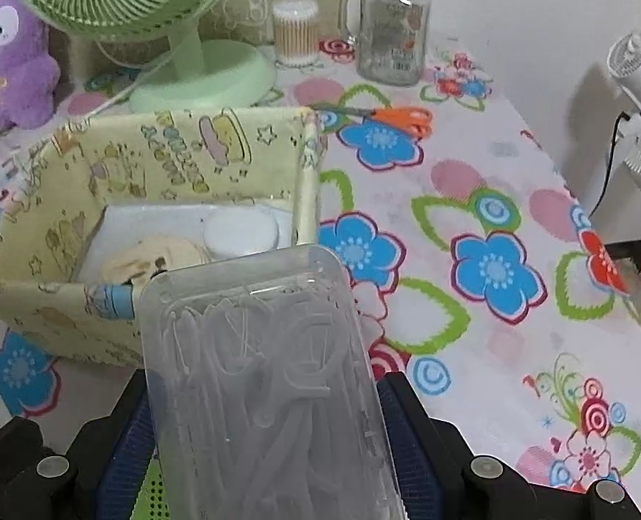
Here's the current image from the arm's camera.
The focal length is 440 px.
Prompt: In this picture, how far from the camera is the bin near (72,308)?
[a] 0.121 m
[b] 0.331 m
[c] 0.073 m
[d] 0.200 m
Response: [d] 0.200 m

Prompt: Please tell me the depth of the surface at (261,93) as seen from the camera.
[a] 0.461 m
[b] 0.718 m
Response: [a] 0.461 m

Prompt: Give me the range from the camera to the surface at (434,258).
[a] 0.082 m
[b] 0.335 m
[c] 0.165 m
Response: [b] 0.335 m

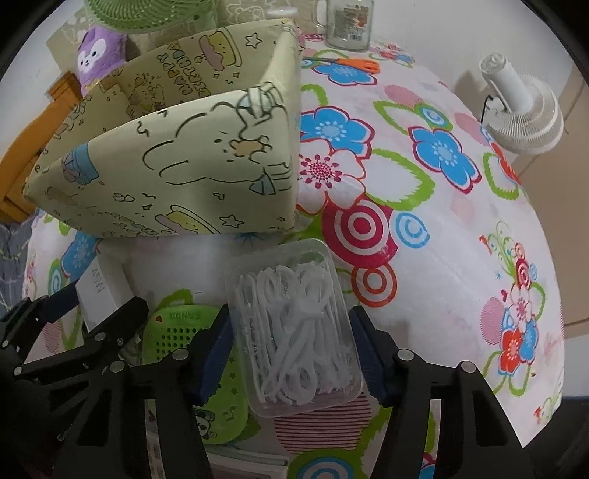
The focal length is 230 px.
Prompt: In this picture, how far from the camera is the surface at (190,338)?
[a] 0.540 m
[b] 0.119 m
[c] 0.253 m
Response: [b] 0.119 m

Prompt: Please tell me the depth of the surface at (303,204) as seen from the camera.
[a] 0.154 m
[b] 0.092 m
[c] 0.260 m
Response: [a] 0.154 m

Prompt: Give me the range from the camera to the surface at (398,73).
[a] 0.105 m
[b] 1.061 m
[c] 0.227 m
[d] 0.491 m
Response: [c] 0.227 m

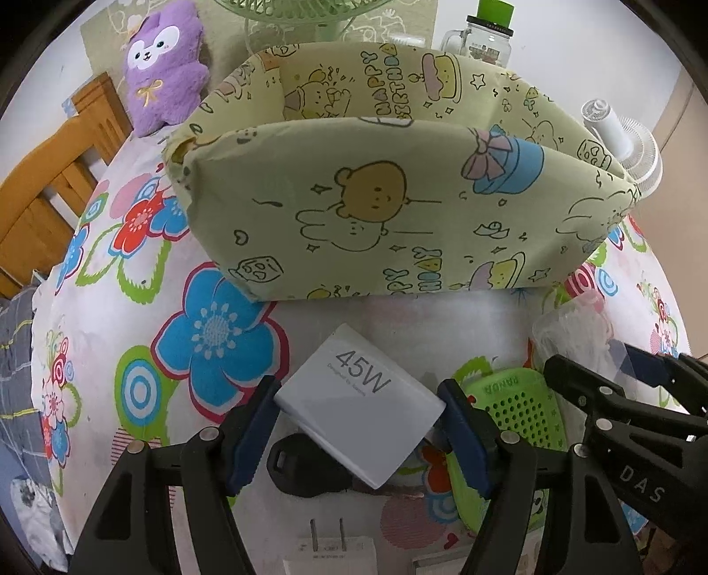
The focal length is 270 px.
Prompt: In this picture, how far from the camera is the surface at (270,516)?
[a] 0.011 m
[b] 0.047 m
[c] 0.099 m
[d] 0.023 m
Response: [c] 0.099 m

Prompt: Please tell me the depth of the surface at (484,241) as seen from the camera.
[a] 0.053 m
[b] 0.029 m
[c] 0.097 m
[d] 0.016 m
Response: [c] 0.097 m

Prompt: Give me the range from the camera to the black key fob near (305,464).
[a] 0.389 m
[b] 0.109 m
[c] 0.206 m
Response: [b] 0.109 m

